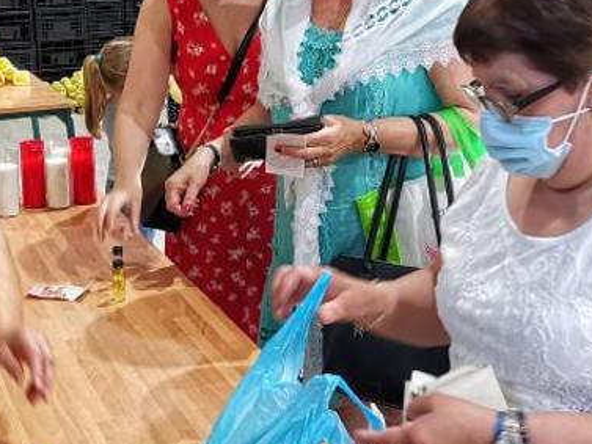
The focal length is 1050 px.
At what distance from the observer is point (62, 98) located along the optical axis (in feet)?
15.8

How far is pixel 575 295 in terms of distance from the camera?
1.48 m

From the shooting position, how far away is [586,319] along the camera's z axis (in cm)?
147

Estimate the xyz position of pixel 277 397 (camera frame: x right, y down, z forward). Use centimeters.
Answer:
(-3, 25, 155)

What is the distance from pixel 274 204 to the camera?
8.71 ft

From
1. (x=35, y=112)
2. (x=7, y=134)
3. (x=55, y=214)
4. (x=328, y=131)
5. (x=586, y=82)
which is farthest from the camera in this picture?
(x=7, y=134)

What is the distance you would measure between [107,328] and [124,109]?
0.79 meters

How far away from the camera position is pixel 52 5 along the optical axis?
8.22 meters

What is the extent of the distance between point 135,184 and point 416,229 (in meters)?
0.70

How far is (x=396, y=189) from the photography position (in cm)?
233

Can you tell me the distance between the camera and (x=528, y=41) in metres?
1.46

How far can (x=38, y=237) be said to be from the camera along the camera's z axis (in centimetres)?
258

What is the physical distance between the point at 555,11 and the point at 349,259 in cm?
85

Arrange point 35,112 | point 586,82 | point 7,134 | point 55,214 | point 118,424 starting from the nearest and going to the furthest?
point 586,82 < point 118,424 < point 55,214 < point 35,112 < point 7,134

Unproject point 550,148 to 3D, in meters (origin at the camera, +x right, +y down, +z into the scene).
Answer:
(0.35, -0.10, 1.49)

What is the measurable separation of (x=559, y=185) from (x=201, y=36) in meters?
1.24

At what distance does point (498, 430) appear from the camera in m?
1.40

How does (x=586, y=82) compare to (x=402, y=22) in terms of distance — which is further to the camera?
(x=402, y=22)

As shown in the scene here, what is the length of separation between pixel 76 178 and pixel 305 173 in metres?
0.75

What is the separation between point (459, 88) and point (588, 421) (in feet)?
3.34

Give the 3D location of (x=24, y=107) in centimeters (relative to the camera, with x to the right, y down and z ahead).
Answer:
(-122, -51, 462)

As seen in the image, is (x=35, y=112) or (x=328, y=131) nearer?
(x=328, y=131)

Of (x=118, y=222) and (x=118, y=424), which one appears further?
(x=118, y=222)
